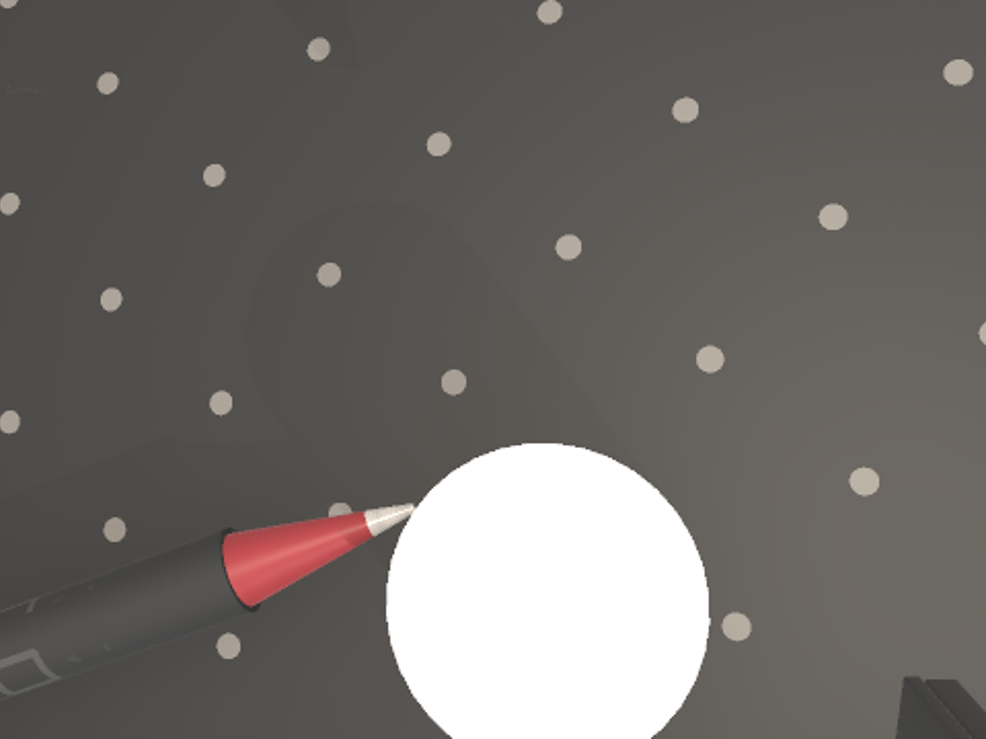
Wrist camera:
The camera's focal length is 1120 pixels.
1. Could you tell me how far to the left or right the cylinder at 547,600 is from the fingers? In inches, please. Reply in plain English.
Just about 1.1 in to the right.
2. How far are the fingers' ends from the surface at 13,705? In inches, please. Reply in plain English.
Approximately 4.3 in.
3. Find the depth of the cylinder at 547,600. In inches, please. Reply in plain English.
Its depth is about 5.5 in.
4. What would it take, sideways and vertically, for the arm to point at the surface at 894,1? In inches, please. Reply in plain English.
Approximately 3.3 in to the right and 2.5 in up.
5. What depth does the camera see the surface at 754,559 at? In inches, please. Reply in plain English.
Roughly 6.4 in.
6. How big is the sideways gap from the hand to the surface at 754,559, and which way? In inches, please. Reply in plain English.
Roughly 2.4 in to the right.
